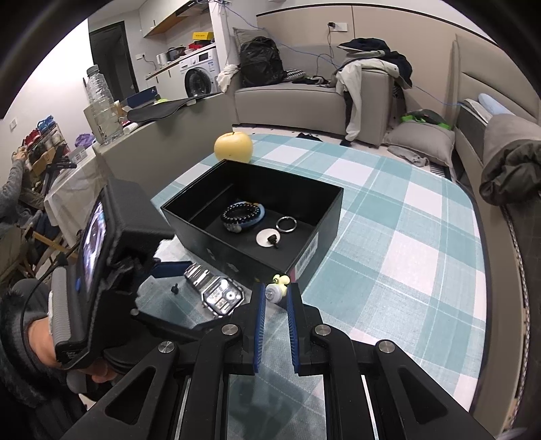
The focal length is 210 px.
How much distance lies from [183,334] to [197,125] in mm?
478

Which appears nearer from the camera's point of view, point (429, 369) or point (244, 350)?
point (244, 350)

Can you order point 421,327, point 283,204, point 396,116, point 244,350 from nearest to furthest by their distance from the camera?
point 244,350
point 421,327
point 283,204
point 396,116

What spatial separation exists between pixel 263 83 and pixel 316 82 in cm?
40.5

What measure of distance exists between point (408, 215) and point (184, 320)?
1.075 feet

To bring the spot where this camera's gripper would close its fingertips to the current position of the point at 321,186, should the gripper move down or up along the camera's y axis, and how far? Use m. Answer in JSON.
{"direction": "up", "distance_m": 0.087}

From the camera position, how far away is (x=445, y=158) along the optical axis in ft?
2.84

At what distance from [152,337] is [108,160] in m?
0.39

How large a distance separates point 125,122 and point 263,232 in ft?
1.51

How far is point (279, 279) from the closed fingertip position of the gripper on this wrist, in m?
0.009

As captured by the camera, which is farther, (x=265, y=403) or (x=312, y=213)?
(x=312, y=213)

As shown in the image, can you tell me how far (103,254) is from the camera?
74 mm

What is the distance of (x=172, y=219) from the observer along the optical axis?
212mm

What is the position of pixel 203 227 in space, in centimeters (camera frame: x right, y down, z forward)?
(-10.3, -1.0, 28.0)

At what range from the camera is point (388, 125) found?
125.9cm

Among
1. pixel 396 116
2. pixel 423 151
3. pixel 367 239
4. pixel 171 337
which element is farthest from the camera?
pixel 396 116

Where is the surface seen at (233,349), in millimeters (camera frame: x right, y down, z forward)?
(-17, 44, 70)

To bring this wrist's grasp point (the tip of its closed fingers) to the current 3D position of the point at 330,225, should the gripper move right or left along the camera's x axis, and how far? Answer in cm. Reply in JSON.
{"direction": "right", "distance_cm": 5.3}

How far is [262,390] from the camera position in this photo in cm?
14.3

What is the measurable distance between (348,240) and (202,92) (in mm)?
2274

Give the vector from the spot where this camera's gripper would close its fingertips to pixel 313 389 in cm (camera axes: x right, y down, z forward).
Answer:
(3.0, 9.6, 1.1)

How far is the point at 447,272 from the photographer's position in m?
0.19

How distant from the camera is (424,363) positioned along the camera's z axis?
0.437 feet

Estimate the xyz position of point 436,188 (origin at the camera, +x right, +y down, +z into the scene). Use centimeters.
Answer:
(30.2, -8.7, 30.3)

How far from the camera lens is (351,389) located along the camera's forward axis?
0.05 metres

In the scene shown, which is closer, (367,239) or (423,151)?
(367,239)

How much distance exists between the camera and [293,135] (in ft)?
4.35
